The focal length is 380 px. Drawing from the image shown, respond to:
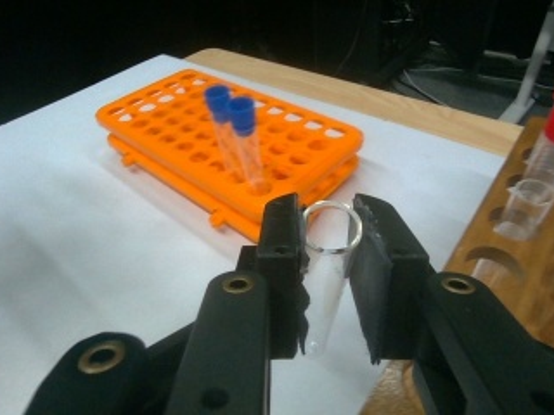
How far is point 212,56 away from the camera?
2.080 ft

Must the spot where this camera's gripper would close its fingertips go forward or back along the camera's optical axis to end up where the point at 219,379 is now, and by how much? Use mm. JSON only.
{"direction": "back", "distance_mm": 62}

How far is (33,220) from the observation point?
33.9cm

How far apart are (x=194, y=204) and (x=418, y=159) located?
20.9 centimetres

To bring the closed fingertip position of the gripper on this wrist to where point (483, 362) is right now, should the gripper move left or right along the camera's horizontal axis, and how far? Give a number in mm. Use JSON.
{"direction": "right", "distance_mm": 16}

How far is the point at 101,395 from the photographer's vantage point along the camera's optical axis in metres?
0.050

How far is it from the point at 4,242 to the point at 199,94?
0.726 feet

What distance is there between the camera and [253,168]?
0.243 m

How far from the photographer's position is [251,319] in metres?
0.061

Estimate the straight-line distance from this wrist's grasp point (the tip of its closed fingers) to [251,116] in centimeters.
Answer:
12.2

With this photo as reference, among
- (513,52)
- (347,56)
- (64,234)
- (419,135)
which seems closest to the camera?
(64,234)

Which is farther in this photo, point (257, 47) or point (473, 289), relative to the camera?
point (257, 47)

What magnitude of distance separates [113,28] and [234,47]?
1.948 ft

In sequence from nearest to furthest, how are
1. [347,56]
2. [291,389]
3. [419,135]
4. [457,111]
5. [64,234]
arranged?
[291,389] < [64,234] < [419,135] < [457,111] < [347,56]

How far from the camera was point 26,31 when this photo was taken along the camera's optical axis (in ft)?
2.913

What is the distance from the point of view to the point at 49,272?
11.50 inches

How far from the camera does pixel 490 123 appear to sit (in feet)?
1.358

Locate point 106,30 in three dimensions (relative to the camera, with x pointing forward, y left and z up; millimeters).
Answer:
(1106, 497, 519)

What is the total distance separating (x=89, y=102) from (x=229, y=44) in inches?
49.06

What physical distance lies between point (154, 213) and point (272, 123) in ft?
0.422

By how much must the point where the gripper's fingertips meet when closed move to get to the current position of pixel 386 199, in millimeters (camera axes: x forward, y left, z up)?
(203, -81, 13)

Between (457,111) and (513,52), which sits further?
(513,52)

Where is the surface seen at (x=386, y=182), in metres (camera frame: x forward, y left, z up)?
(0.330, -0.097, 0.022)

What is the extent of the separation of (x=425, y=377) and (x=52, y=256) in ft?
1.024

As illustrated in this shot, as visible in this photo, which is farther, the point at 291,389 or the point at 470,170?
the point at 470,170

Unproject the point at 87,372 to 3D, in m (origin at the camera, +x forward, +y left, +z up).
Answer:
(0.054, 0.027, -0.023)

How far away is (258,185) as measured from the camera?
0.836 ft
